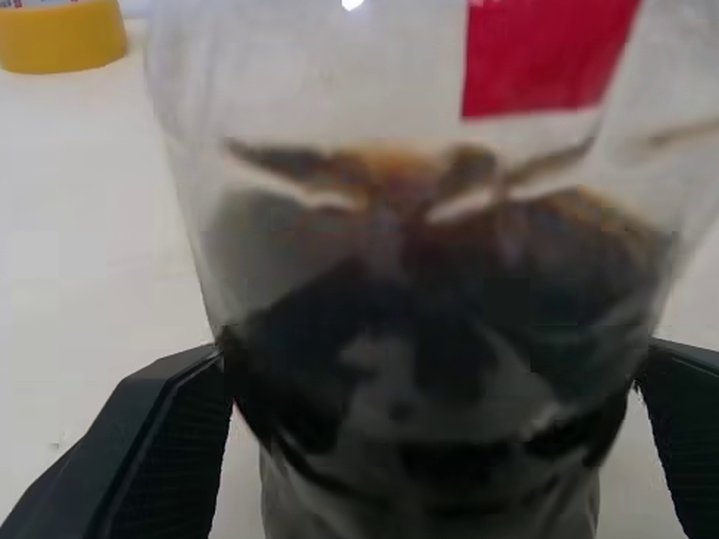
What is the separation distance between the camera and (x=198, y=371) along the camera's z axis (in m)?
0.08

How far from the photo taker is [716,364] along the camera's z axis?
0.07 m

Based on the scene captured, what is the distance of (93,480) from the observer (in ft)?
0.20

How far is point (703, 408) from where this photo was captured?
72 millimetres

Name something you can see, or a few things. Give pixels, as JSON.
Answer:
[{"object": "drink", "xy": [425, 389]}]

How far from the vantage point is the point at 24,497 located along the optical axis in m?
0.08
